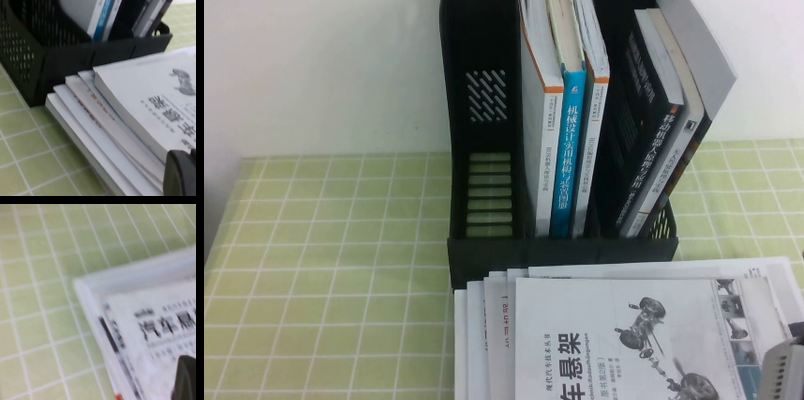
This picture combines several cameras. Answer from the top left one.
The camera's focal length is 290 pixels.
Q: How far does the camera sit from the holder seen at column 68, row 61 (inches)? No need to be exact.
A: Around 15 inches.
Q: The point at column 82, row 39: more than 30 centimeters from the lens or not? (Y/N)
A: Y.
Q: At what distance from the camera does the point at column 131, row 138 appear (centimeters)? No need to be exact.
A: Around 35 centimeters.
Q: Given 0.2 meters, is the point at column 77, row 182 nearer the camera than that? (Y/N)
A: N.
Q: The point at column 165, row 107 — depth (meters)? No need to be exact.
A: About 0.38 meters from the camera.
